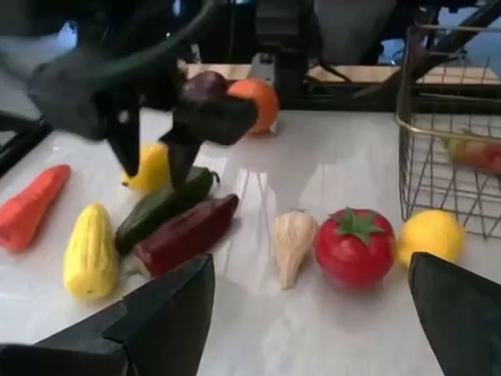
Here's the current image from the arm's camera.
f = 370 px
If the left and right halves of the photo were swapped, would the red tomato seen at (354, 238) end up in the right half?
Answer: no
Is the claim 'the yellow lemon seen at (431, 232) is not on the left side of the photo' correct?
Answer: yes
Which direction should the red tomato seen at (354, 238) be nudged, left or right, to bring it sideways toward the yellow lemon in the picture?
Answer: right
